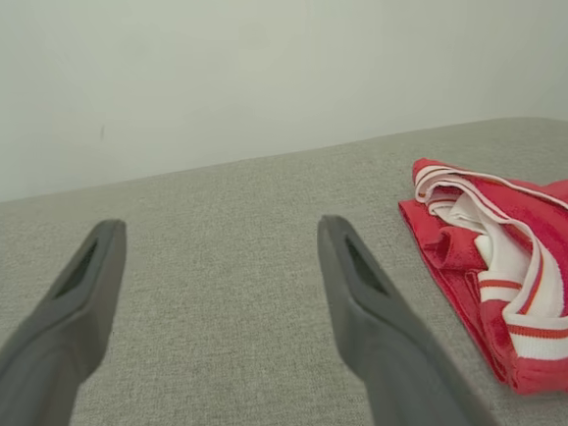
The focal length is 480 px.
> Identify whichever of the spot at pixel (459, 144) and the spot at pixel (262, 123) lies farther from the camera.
The spot at pixel (262, 123).
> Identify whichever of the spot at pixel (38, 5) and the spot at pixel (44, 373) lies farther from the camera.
The spot at pixel (38, 5).
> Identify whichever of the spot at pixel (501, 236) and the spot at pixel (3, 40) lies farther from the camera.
The spot at pixel (3, 40).
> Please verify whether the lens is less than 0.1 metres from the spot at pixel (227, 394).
Nope.
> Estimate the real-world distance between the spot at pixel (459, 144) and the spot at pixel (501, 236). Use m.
0.211 metres.
